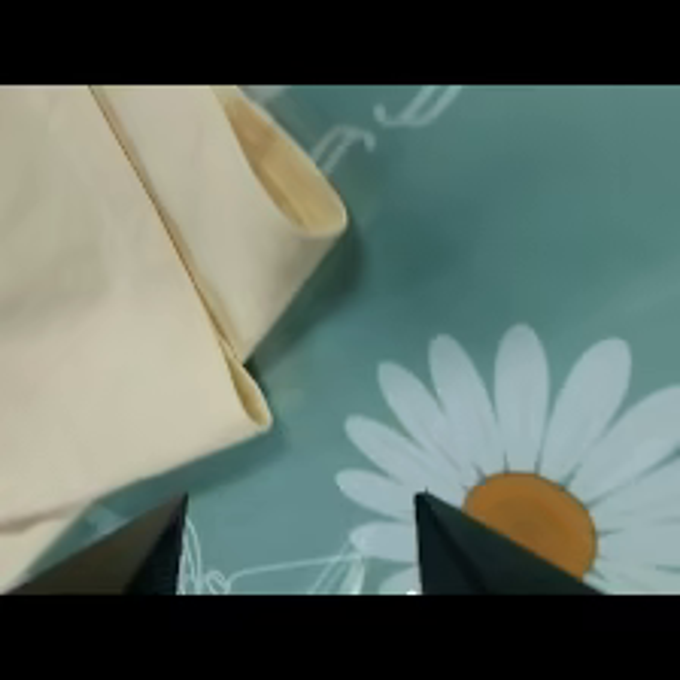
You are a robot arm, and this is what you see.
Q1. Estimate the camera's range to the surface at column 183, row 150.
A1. 8.2 in

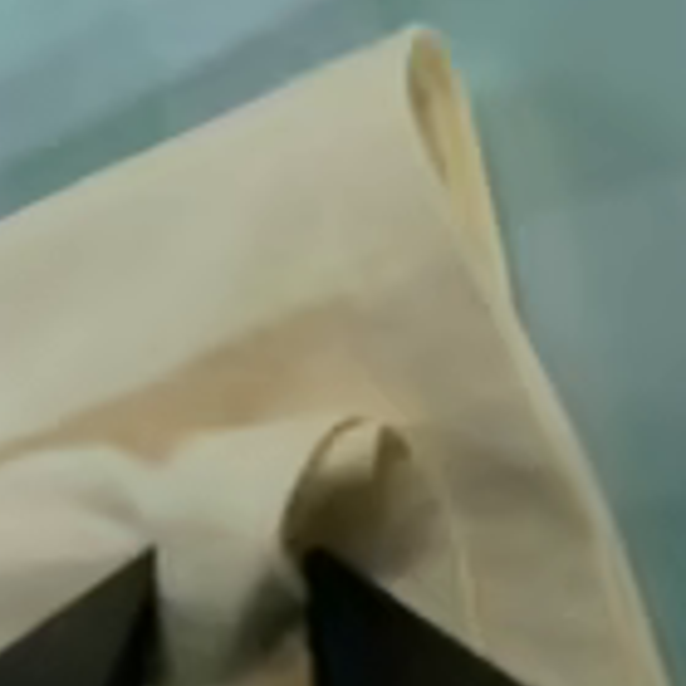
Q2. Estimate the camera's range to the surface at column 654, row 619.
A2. 5.9 in

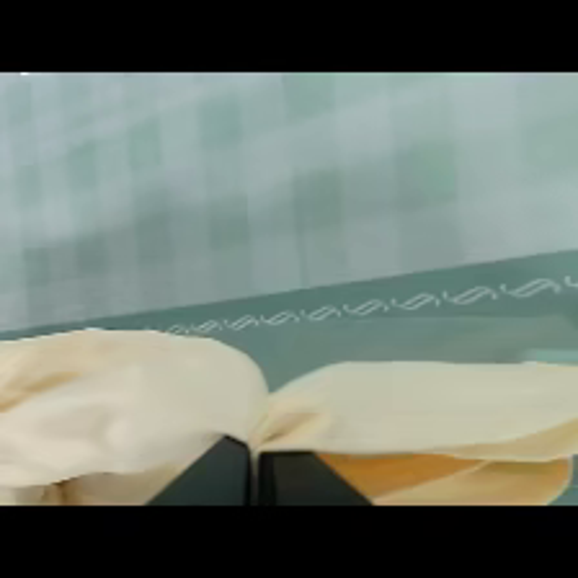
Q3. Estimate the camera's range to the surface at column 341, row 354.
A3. 16.5 in

